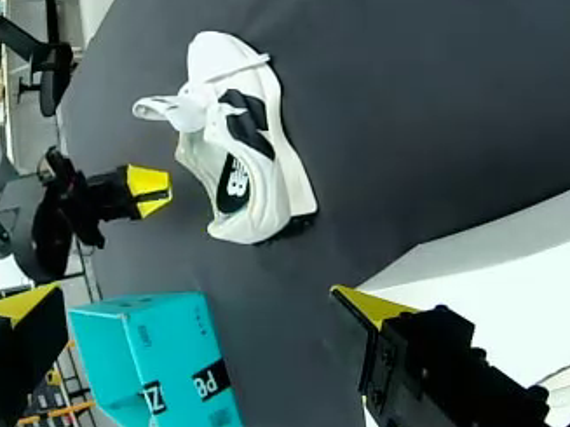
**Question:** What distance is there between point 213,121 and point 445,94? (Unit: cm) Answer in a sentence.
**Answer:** As the crow flies, point 213,121 to point 445,94 is 25.2 centimeters.

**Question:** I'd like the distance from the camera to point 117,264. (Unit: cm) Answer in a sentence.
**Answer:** Point 117,264 has a depth from the camera of 87.3 centimeters.

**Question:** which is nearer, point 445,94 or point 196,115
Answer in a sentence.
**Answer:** In the comparison between point 445,94 and point 196,115, the closer to the camera is point 445,94.

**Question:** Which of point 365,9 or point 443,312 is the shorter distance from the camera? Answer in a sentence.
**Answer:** Of point 365,9 and point 443,312, nearest the camera position is point 443,312.

